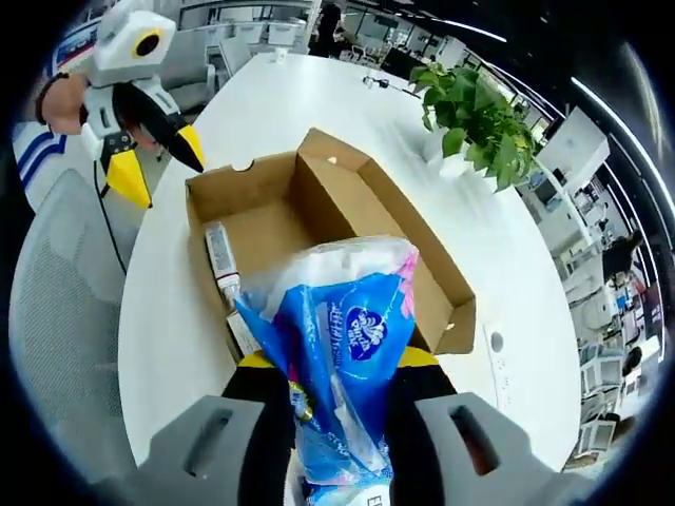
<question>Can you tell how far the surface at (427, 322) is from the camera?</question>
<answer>About 212 mm</answer>
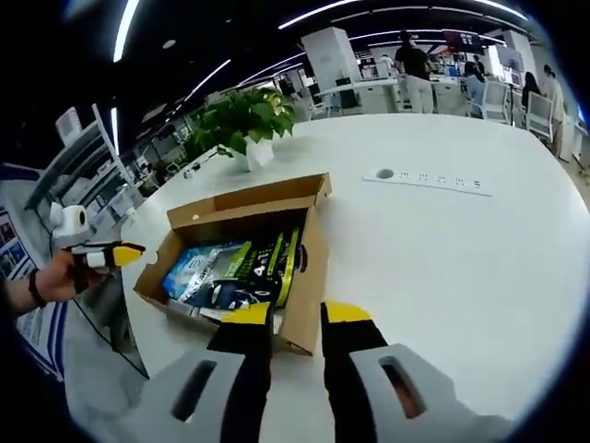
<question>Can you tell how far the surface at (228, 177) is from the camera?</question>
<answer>About 726 mm</answer>
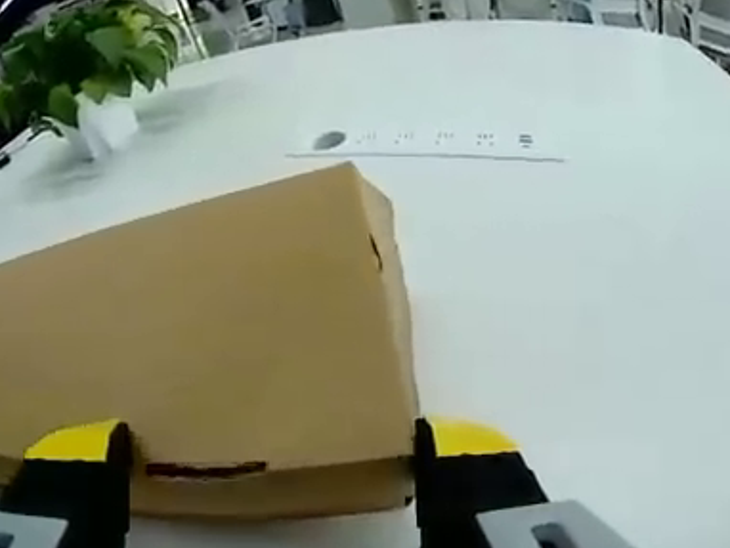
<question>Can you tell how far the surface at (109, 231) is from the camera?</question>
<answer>About 193 mm</answer>
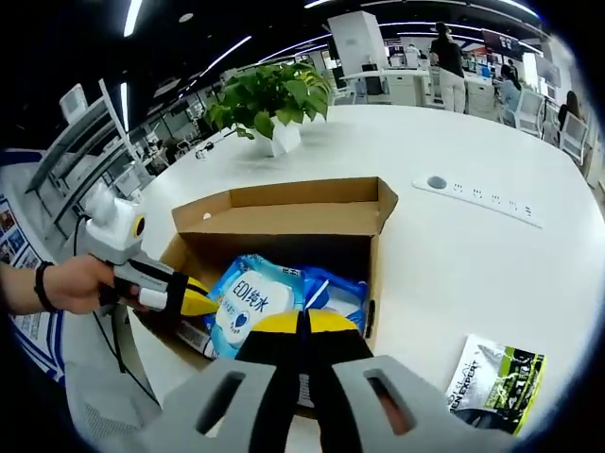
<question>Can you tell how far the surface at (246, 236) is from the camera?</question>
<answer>About 226 mm</answer>
